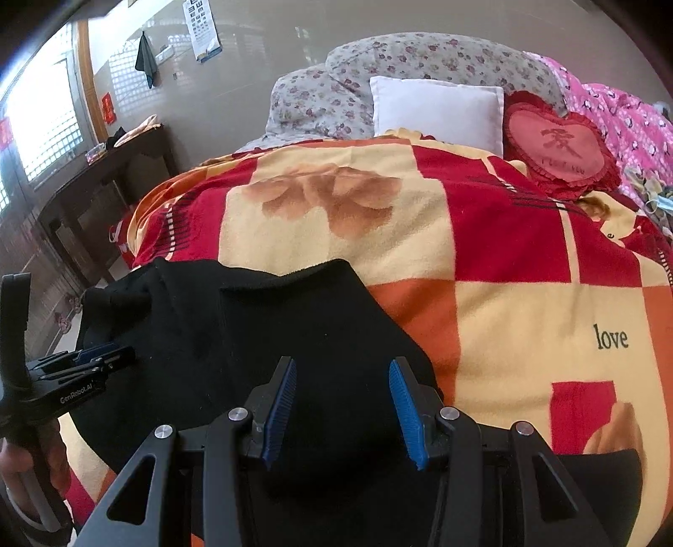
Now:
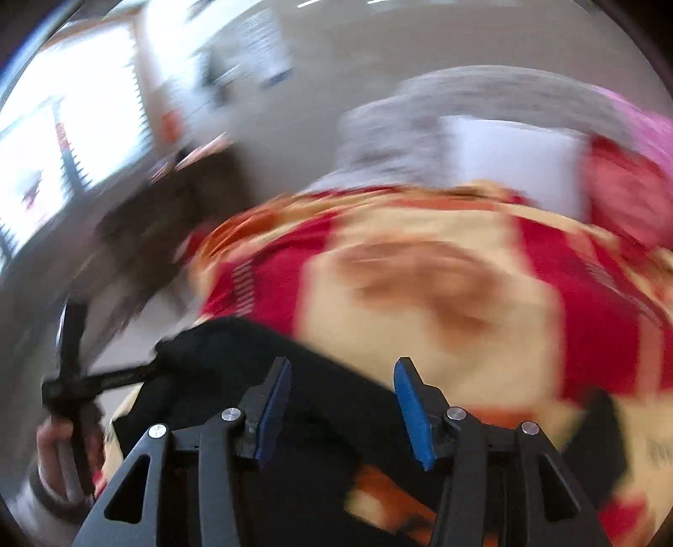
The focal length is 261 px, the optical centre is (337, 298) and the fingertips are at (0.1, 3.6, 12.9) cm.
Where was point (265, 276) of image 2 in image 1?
[189, 213]
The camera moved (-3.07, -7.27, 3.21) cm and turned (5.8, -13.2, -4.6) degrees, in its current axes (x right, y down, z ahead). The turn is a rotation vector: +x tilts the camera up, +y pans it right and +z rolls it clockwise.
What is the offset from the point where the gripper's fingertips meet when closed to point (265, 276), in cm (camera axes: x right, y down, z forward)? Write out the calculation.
Same point in image 1: (189, 213)
Lens distortion: too large to triangulate
Depth ≈ 34.1 cm
Right of the camera ≈ -9.8 cm
Down from the camera ≈ -3.0 cm
Offset = (right, down, depth) - fingertips = (-9.8, -3.0, 34.1) - (0.1, 3.6, 12.9) = (-9.9, -6.6, 21.2) cm
Between the fingers? no
